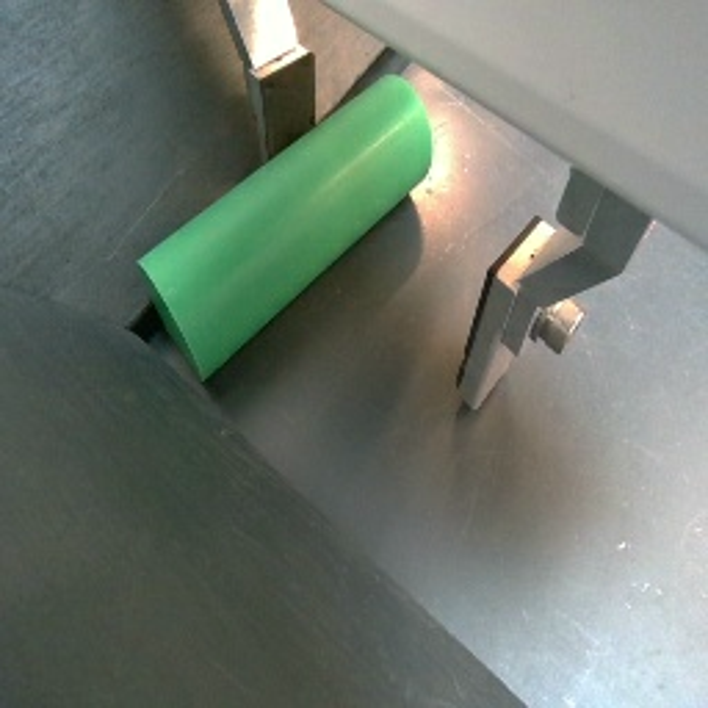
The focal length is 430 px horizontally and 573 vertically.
- Please report the distance between the lens and the spot at (192, 568). (Unit: inches) Leave out the unit.
= 2.9
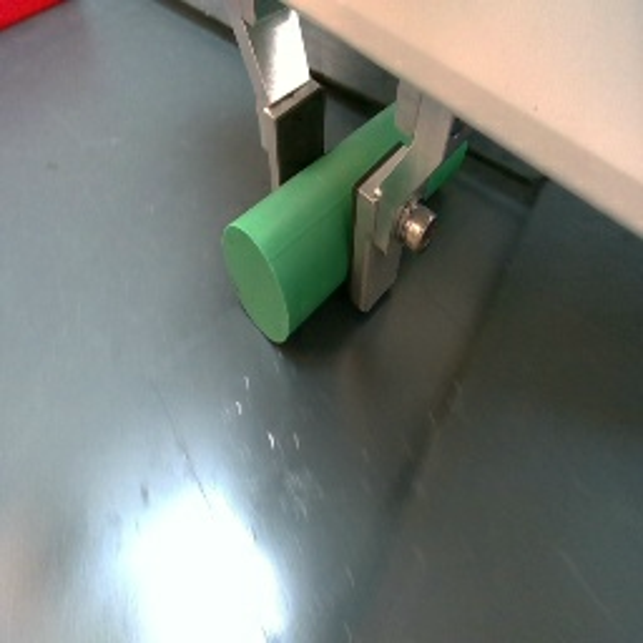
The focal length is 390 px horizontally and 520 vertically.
- Please report the distance between the lens and the spot at (408, 81). (Unit: inches) Leave out the unit.
= 3.0
